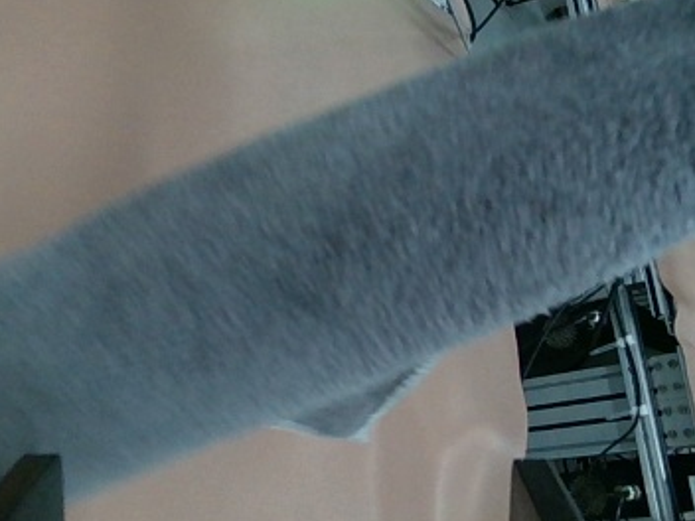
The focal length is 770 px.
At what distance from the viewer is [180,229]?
16.3 centimetres

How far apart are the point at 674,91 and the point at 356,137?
0.061 m

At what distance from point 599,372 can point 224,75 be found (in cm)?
113.1

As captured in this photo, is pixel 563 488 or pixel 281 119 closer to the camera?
pixel 563 488

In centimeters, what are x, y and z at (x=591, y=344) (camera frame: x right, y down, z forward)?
(47.5, 16.1, 152.0)

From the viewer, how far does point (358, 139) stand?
6.16 inches

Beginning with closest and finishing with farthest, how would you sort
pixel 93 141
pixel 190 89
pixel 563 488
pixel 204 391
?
pixel 563 488 → pixel 204 391 → pixel 93 141 → pixel 190 89

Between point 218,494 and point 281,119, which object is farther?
point 281,119

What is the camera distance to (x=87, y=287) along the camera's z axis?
0.545 feet

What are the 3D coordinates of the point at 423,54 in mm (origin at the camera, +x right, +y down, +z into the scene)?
(87, -238, 865)

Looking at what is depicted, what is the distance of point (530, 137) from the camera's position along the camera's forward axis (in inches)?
5.69

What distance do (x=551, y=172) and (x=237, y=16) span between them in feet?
1.732

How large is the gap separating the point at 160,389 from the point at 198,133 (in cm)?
41.2

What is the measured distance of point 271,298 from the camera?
157mm

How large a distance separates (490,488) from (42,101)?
20.83 inches

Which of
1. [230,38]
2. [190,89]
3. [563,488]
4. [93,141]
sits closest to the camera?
[563,488]

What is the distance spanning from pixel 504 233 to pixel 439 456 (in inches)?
22.54

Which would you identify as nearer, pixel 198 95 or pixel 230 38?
pixel 198 95

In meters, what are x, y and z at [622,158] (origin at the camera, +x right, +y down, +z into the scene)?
(0.050, -0.019, 0.140)

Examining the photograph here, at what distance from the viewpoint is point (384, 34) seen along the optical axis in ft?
2.645

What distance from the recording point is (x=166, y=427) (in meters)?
0.167

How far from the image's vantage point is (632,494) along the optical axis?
1.400m

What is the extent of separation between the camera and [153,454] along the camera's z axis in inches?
6.70
